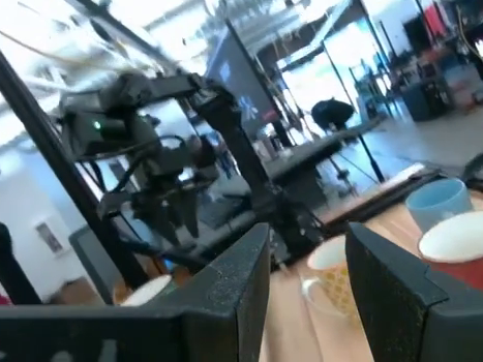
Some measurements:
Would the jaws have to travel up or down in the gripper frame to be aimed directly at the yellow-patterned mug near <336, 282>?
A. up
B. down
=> B
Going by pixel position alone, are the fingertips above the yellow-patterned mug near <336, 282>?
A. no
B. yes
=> B
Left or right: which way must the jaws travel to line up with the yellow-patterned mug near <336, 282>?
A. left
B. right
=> B
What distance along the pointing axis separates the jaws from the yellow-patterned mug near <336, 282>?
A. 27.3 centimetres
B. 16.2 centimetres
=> A
